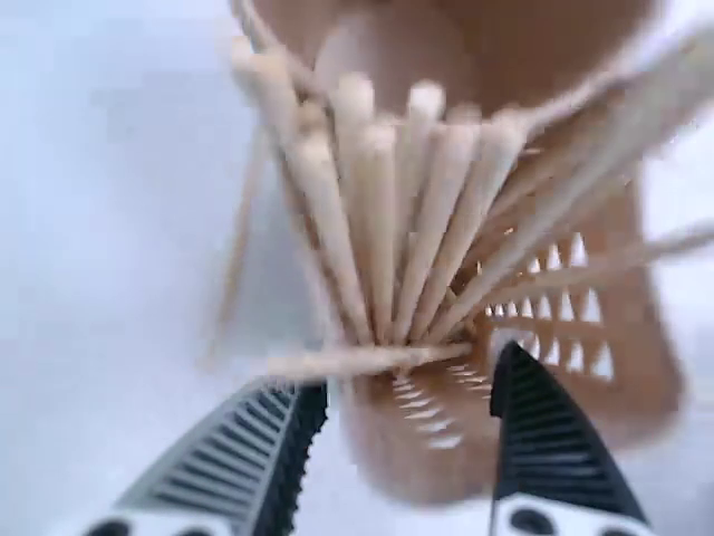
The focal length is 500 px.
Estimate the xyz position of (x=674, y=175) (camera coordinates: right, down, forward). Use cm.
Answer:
(15.9, -4.8, 25.5)

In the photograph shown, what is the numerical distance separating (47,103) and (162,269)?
115 millimetres

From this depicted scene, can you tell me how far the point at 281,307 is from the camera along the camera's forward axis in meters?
0.274

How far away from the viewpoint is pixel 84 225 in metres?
0.285

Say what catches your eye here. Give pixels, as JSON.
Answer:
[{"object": "brown paper cup", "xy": [524, 40]}, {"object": "tan perforated basket", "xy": [608, 346]}]

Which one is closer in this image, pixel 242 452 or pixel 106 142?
pixel 242 452

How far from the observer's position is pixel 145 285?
28.2 cm

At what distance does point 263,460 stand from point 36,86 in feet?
0.950

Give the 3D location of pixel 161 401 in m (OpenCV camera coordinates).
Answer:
(-0.110, 0.073, 0.281)

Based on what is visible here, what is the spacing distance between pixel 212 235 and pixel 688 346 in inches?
9.97

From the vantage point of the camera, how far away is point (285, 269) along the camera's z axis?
0.273 m

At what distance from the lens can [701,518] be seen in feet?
0.803

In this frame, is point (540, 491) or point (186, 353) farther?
point (186, 353)

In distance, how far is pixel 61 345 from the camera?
288 mm

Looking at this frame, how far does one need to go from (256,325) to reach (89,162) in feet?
0.430

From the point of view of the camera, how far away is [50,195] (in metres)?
0.286

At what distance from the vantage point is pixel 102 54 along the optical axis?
280 millimetres
